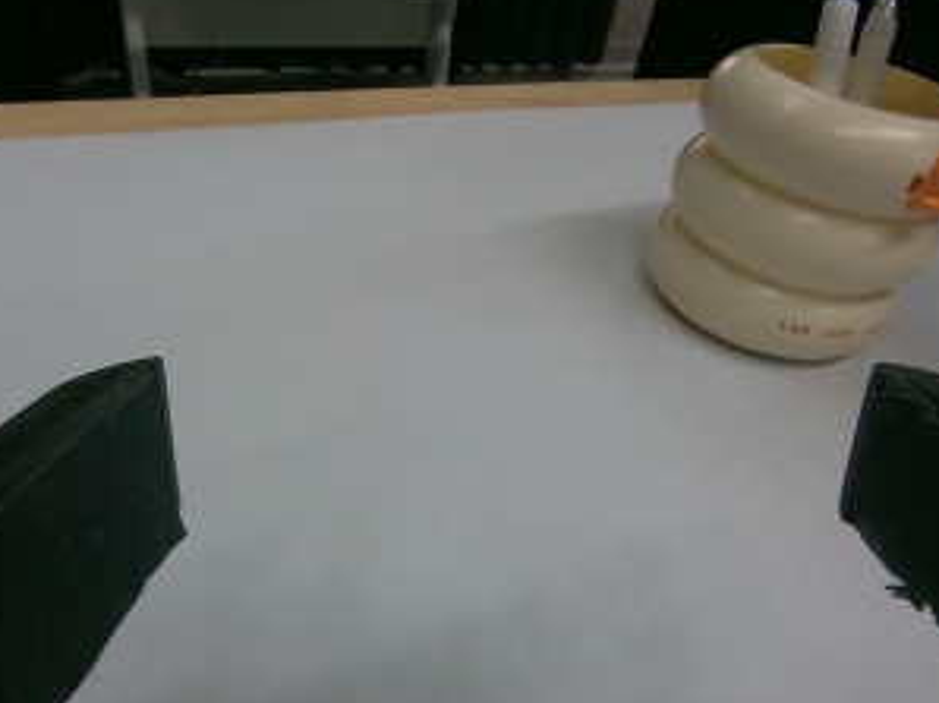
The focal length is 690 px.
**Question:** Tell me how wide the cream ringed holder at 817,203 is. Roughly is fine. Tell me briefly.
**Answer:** Roughly 10 centimetres.

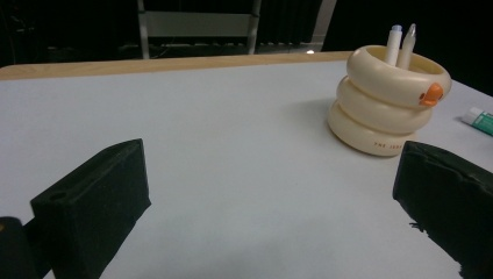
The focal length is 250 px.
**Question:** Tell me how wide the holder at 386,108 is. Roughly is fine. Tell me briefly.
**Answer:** Roughly 10 centimetres.

